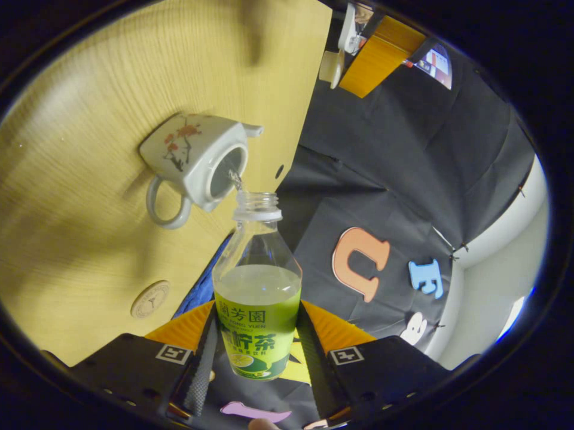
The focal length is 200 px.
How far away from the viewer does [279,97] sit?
362 millimetres

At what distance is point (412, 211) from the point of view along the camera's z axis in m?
1.033

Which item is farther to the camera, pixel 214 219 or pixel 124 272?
pixel 214 219

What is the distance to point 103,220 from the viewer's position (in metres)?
0.103

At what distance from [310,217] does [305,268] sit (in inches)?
9.71

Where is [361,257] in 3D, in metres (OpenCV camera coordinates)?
(0.341, 0.214, 0.802)

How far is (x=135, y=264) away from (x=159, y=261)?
0.056 meters

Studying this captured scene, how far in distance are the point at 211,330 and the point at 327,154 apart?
40.63 inches

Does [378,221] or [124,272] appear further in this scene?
[378,221]

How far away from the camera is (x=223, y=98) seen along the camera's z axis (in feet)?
0.641

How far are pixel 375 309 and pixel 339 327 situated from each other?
32.91 inches

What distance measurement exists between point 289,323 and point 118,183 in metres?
0.179

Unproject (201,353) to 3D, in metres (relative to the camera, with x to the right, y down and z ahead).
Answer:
(-0.037, 0.074, 0.060)

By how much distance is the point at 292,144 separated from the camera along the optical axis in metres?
0.734

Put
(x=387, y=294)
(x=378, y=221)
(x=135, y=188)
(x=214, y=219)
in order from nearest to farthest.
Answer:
(x=135, y=188) → (x=214, y=219) → (x=387, y=294) → (x=378, y=221)

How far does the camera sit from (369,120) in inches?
29.65

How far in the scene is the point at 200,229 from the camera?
1.057 feet

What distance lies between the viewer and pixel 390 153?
808mm

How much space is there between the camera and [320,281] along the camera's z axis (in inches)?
27.29

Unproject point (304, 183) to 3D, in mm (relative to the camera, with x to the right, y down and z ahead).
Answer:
(86, -177, 927)

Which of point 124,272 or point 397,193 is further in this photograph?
point 397,193

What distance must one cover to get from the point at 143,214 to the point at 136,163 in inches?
2.66

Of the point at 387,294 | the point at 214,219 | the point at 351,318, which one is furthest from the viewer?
the point at 387,294
